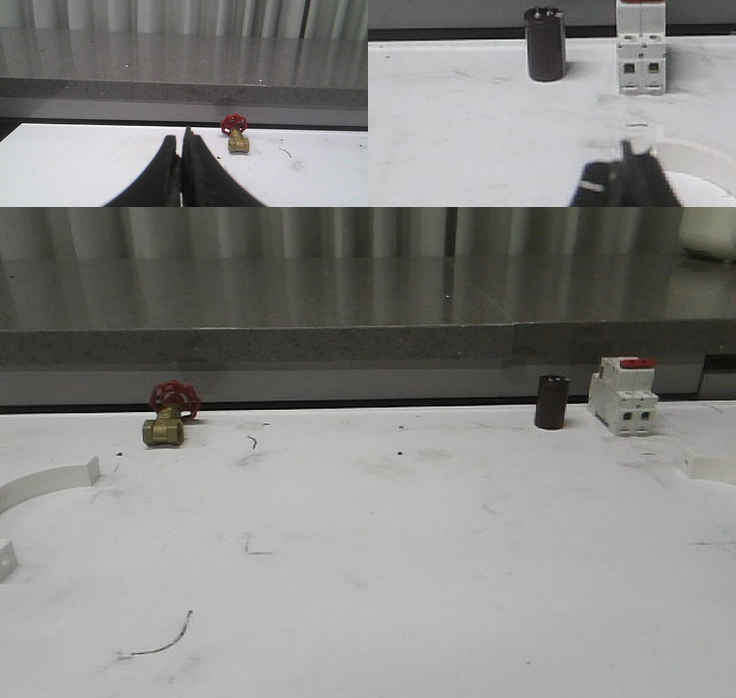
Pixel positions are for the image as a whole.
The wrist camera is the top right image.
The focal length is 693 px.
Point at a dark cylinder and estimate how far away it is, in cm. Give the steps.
Position in the image: (544, 43)
Edges: (544, 7), (544, 82)
Apparent size = 82 - 7 = 75 px
Physical size: about 5.7 cm
Depth = focal length * physical size / apparent size = 693 * 5.7 / 75 = 52.7 cm
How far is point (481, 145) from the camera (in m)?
0.456
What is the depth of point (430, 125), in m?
0.479
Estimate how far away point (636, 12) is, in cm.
49.3
